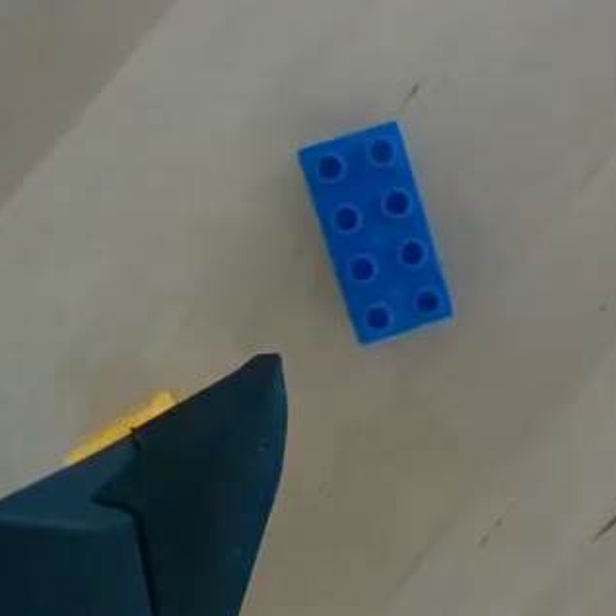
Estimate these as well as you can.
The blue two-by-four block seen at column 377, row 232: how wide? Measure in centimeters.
roughly 3.2 centimeters
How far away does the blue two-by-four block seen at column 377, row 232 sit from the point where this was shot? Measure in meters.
roughly 0.195 meters
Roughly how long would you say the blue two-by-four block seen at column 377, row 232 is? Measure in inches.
roughly 2.5 inches
